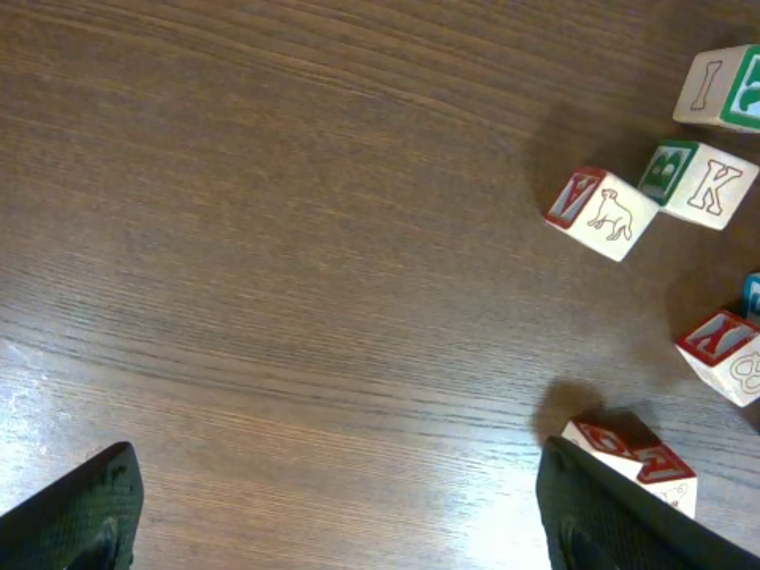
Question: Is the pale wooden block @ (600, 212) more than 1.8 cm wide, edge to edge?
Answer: Yes.

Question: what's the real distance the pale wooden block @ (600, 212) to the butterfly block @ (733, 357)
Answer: The real-world distance between the pale wooden block @ (600, 212) and the butterfly block @ (733, 357) is approximately 10.4 cm.

